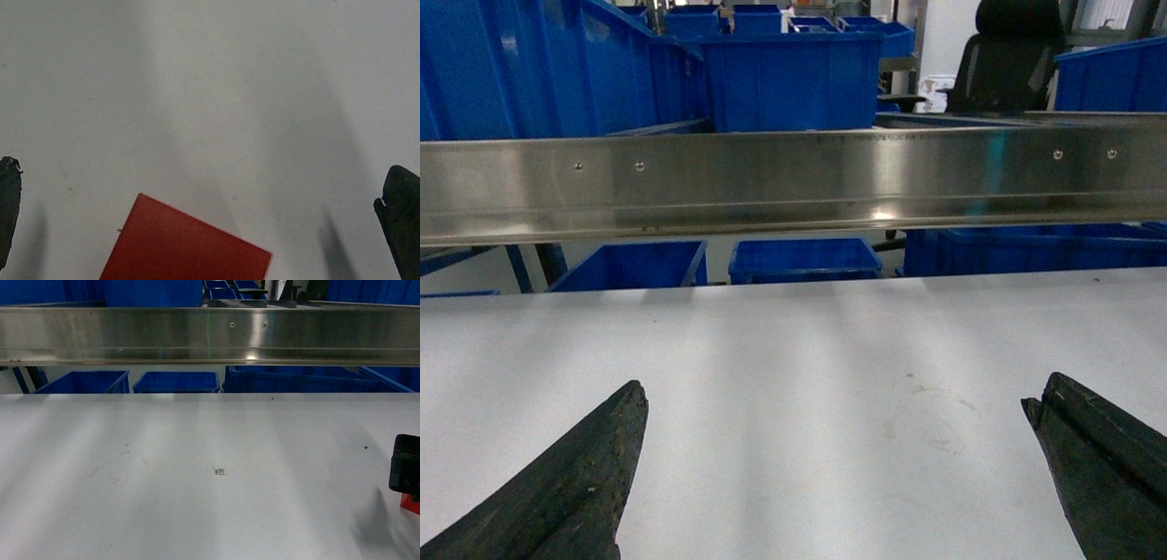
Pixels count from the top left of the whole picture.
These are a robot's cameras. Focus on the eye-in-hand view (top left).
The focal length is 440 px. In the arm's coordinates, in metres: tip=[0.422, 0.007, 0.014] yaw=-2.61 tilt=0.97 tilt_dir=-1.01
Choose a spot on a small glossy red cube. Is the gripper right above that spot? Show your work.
Small glossy red cube: at (176, 269)
Spot straight below the gripper: (197, 203)
Gap right in the image ≈ -0.006 m
Gap up in the image ≈ -0.020 m
Image right, in the arm's axes = (cos(yaw), sin(yaw)) = (cos(-2.61), sin(-2.61)) = (-0.862, -0.507)
Image up, in the arm's axes = (-sin(yaw), cos(yaw)) = (0.507, -0.862)
Move = gap right × image right + gap up × image up = -0.006 × (-0.862, -0.507) + (-0.020) × (0.507, -0.862) = (-0.005, 0.020) m
Goal = tip + move = (0.422, 0.007) + (-0.005, 0.020) = (0.417, 0.027) m
Length of the move = √((-0.005)² + 0.020²) = 0.021 m
Lined up (within 0.02 m)? 0.021 ≥ 0.02, so no
